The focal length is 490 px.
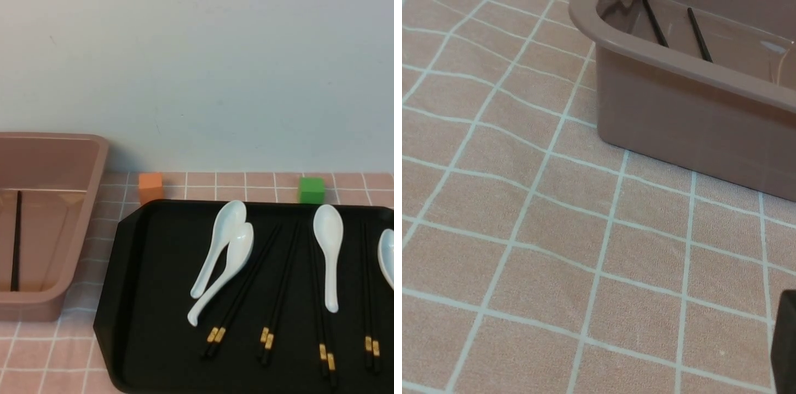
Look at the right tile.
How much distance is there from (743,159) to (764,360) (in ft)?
0.402

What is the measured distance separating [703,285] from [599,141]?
0.117 metres

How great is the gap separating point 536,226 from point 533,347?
2.71 inches

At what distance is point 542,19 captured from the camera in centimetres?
41.2

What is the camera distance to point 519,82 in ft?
1.137

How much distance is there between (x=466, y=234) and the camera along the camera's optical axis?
0.827 ft

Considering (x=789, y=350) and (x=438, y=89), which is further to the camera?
(x=438, y=89)

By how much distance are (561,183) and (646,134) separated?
0.063 m

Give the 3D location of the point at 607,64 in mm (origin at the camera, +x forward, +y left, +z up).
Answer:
(266, -5, 71)

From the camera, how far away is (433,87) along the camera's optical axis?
0.322 meters

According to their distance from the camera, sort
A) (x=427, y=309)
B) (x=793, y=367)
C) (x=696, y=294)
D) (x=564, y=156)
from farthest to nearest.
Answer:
(x=564, y=156)
(x=696, y=294)
(x=427, y=309)
(x=793, y=367)

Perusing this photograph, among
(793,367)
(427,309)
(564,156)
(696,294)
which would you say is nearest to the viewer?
(793,367)

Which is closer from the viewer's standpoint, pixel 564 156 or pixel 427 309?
pixel 427 309

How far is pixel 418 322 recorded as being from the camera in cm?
21.6

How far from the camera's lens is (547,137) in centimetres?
31.5

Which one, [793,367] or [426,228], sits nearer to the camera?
[793,367]

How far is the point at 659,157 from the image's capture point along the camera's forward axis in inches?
12.68

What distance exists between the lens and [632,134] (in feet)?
1.014

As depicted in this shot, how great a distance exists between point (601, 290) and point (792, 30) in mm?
370

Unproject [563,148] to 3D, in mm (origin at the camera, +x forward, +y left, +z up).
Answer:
(312, 22, 30)

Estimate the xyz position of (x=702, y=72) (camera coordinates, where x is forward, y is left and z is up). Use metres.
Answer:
(0.247, -0.052, 0.062)

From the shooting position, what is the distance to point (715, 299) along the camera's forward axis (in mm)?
260

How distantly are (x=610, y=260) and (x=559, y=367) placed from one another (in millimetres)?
65
